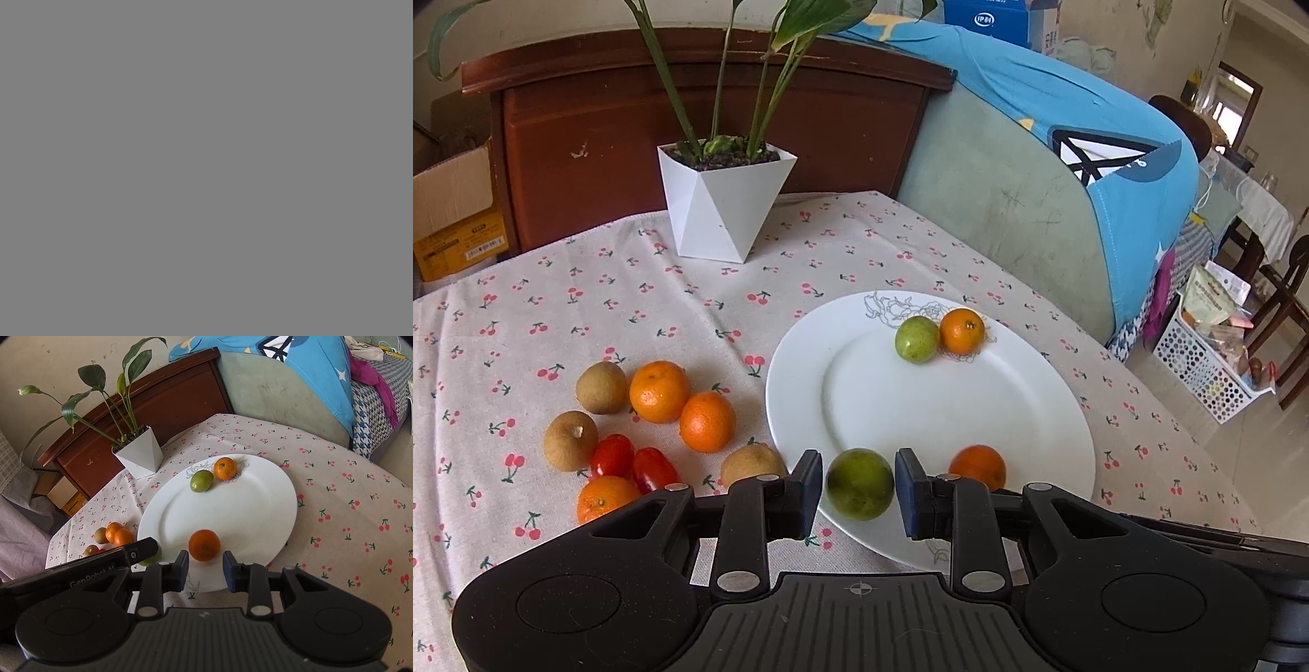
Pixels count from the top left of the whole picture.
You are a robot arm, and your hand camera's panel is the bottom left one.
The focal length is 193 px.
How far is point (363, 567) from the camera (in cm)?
12.7
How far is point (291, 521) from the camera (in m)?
0.176
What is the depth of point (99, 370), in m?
0.294
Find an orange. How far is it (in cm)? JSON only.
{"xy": [204, 545], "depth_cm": 17.3}
